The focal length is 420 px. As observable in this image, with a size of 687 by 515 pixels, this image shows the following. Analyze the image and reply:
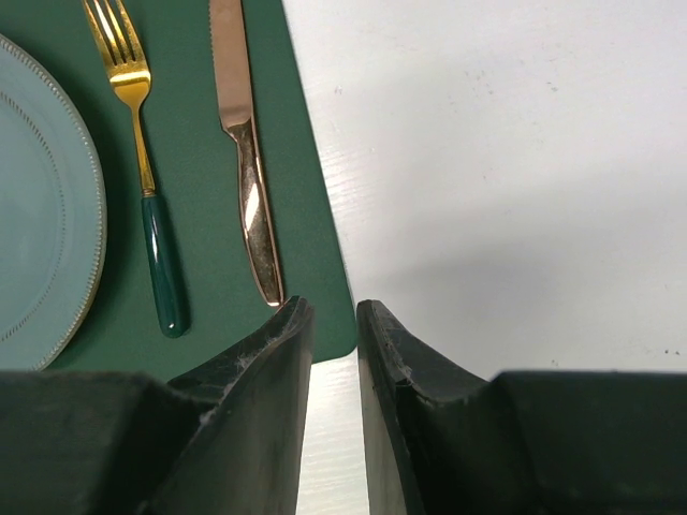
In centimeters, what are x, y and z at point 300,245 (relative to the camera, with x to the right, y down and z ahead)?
(-2.3, -0.5, 23.9)

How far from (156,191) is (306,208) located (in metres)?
0.09

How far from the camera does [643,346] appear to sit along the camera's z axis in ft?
0.77

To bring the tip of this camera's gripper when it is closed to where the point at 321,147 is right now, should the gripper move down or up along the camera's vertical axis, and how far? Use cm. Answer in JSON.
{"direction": "up", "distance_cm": 7.8}

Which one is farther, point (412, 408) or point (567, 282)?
point (567, 282)

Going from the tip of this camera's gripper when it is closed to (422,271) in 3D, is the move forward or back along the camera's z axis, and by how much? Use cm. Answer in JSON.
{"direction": "forward", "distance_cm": 8.9}

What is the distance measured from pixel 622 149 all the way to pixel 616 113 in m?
0.02

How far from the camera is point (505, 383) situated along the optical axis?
3.3 cm

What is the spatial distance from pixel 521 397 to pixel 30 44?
0.31 metres

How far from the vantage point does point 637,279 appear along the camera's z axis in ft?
0.76

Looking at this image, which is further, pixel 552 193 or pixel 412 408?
pixel 552 193

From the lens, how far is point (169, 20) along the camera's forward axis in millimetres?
233

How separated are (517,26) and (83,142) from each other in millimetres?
242

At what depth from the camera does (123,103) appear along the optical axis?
0.24 metres

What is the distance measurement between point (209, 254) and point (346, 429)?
131 millimetres

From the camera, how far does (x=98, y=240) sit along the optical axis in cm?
22.6

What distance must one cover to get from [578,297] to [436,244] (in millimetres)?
85

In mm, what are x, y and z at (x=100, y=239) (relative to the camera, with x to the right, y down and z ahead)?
(-130, -8, 226)

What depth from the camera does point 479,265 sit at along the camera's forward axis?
0.775 ft

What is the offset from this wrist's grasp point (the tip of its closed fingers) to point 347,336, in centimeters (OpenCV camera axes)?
(0.6, 2.9, 9.3)

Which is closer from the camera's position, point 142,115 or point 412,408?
point 412,408

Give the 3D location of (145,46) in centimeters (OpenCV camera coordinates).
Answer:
(-11.0, -11.7, 23.4)

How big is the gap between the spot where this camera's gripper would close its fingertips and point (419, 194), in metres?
0.11

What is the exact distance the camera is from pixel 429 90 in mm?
230

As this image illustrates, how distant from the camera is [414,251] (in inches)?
9.34
